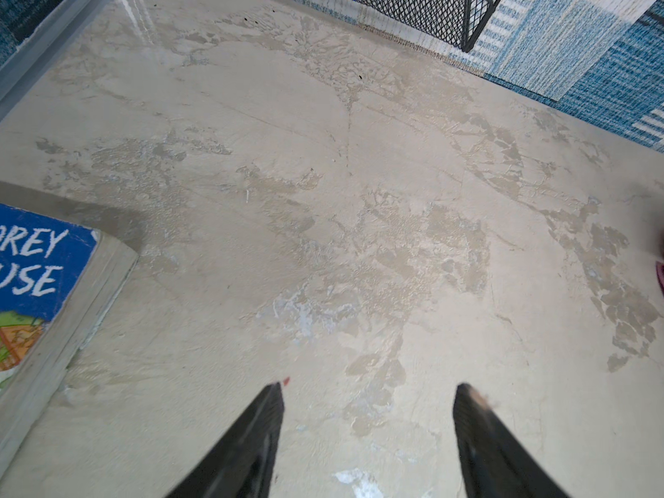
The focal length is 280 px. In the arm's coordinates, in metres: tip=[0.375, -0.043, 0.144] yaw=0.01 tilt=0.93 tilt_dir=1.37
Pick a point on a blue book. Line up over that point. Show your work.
Blue book: at (57, 268)
Going straight down, the gripper lands at: (320, 392)
Error right in the picture ≈ -0.158 m
Error up in the picture ≈ 0.064 m
Picture right, in the arm's axes = (cos(yaw), sin(yaw)) = (cos(0.01), sin(0.01)) = (1.000, 0.010)
Picture up, in the arm's axes = (-sin(yaw), cos(yaw)) = (-0.010, 1.000)
Move = error right * picture right + error up * picture up = -0.158 * (1.000, 0.010) + 0.064 * (-0.010, 1.000) = (-0.159, 0.062) m
Goal = tip + move = (0.375, -0.043) + (-0.159, 0.062) = (0.216, 0.019) m
Distance to move = sqrt((-0.159)^2 + 0.062^2) = 0.171 m
Lined up already (within 0.02 m)? 0.171 >= 0.02, so no
